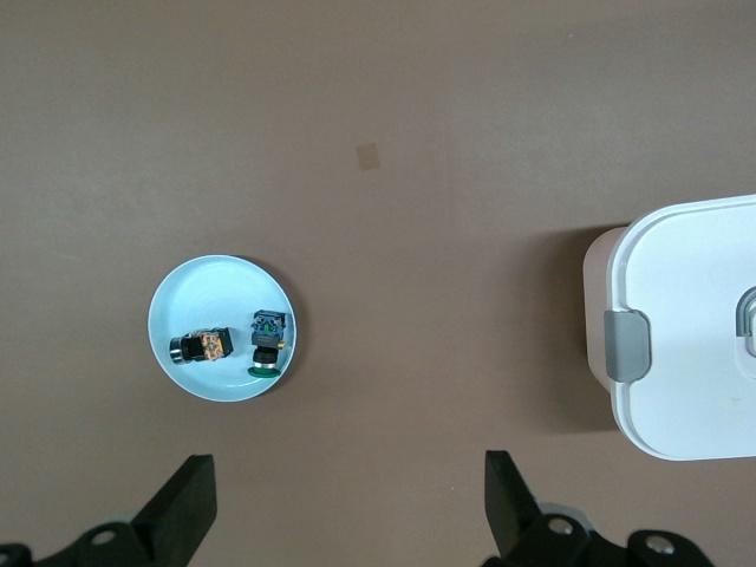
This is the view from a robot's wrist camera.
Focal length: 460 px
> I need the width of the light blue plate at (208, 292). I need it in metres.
roughly 0.185 metres
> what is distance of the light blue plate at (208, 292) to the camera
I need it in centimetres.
roughly 56.9 centimetres
